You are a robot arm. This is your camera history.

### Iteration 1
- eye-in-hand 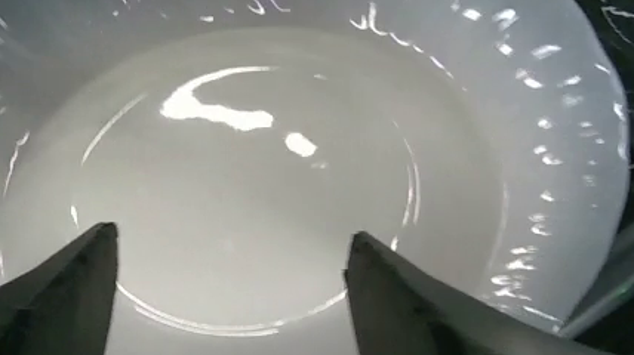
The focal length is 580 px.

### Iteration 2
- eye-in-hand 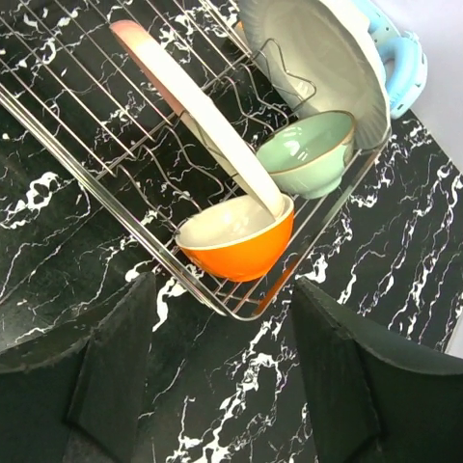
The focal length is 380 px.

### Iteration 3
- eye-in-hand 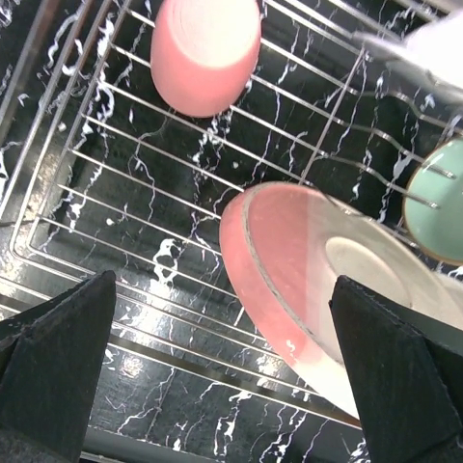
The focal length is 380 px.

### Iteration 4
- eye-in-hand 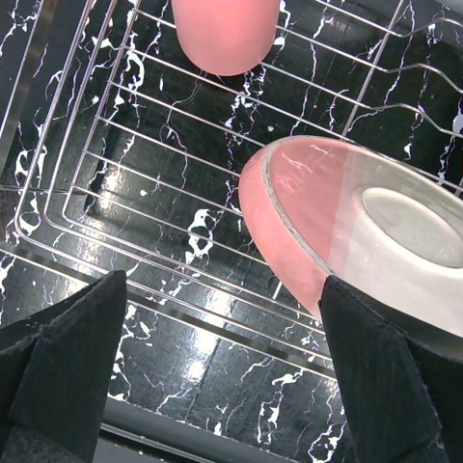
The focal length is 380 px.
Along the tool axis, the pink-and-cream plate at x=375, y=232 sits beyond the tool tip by 4.2 centimetres.
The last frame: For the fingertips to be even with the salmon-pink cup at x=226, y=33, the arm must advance 16.2 centimetres.
